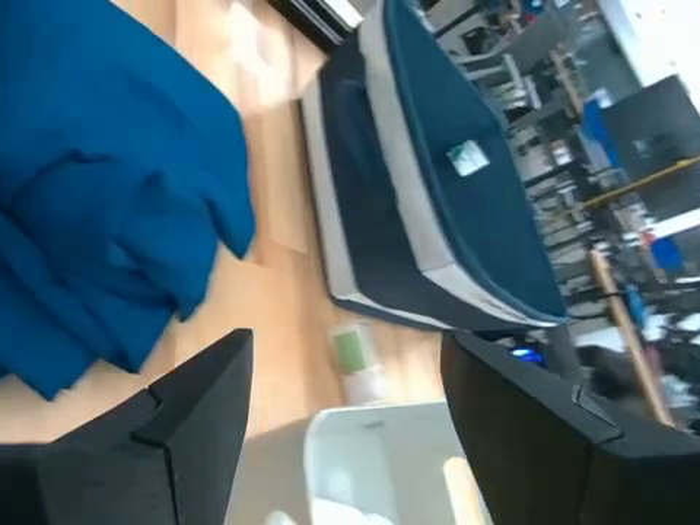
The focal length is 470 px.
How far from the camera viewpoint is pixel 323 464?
0.330 meters

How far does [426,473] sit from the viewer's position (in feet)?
1.240

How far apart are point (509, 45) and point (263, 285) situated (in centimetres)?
350.7

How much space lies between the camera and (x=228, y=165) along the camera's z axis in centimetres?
25.8

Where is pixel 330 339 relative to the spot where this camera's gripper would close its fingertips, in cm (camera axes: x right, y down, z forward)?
(-1.8, 4.1, 26.2)

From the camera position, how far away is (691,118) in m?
2.803

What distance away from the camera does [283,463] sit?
0.763ft

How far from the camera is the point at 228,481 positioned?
0.083 meters

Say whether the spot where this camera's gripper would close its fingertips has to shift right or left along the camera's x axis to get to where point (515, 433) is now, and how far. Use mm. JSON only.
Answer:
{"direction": "right", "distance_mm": 26}

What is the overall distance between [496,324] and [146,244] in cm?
38.1

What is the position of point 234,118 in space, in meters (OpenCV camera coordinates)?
(-0.074, -0.091, 0.297)

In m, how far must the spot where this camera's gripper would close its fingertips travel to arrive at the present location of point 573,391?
0.047

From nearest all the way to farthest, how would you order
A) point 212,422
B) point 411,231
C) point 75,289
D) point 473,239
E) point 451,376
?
point 212,422, point 451,376, point 75,289, point 411,231, point 473,239

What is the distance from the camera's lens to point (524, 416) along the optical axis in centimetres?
7.8

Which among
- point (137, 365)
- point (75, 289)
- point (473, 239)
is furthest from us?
point (473, 239)

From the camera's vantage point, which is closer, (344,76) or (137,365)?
(137,365)

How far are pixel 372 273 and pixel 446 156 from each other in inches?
13.09

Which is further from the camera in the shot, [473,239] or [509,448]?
[473,239]

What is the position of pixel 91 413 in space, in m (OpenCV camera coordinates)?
(-0.125, 0.073, 0.217)

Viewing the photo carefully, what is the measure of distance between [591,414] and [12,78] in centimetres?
18.1

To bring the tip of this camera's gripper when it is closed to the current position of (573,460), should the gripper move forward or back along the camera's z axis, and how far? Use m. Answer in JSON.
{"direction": "back", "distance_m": 0.043}

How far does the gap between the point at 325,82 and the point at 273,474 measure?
34.8cm

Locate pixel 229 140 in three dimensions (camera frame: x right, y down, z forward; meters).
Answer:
(-0.071, -0.072, 0.275)

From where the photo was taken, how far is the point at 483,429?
0.297 feet

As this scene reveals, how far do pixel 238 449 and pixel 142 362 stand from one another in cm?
15.8

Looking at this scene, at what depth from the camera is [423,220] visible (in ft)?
1.110

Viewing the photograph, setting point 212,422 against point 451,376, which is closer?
point 212,422
